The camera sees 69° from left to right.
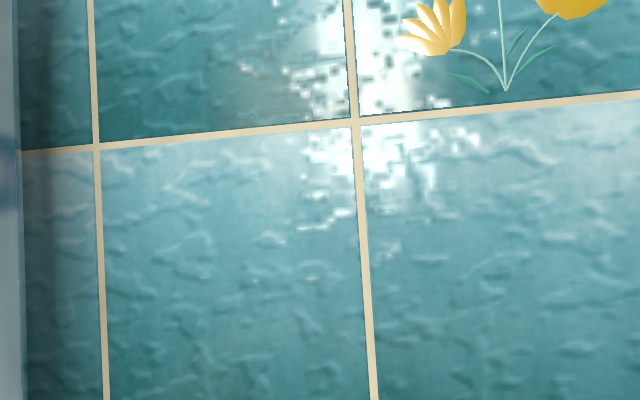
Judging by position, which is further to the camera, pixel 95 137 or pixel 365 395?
pixel 95 137

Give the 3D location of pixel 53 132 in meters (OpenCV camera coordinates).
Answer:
(-0.208, -0.053, 0.365)

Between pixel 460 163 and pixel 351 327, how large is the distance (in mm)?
135

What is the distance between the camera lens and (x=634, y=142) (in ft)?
0.979

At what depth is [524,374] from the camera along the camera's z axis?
304 mm

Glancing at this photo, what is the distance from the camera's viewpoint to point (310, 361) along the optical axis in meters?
0.326

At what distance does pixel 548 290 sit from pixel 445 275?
6.5 cm

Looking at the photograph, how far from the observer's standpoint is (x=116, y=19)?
360 millimetres

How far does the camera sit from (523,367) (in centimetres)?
30.4

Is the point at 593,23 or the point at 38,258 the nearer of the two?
the point at 593,23

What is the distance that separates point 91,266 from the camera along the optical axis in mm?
355

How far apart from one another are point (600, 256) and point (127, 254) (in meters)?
0.329

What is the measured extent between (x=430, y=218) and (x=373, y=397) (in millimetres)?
128

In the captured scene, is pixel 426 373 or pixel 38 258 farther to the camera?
pixel 38 258

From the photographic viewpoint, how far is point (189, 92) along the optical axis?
0.348 meters

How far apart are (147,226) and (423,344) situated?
0.216 meters

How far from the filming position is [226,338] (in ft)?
1.104

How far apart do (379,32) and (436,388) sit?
0.809ft

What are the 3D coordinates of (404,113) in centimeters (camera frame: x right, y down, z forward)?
(5.8, -6.0, 32.3)

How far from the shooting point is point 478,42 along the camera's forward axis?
31.6 cm

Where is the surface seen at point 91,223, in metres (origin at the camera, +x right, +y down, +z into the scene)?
(-0.175, 0.018, 0.357)
